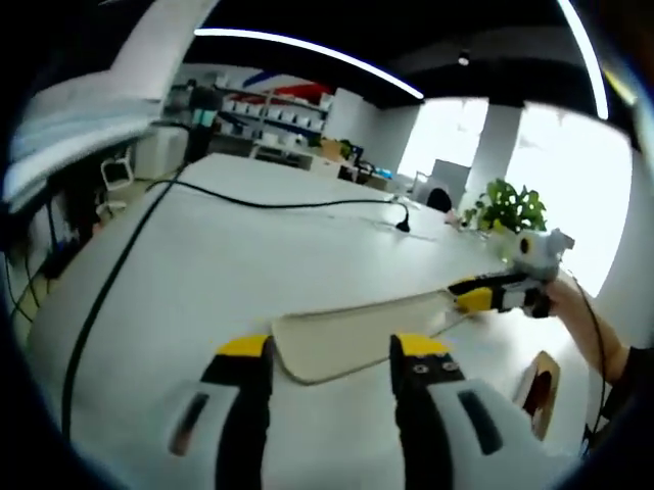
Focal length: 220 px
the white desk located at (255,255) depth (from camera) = 8 inches
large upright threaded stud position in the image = no large upright threaded stud in this image
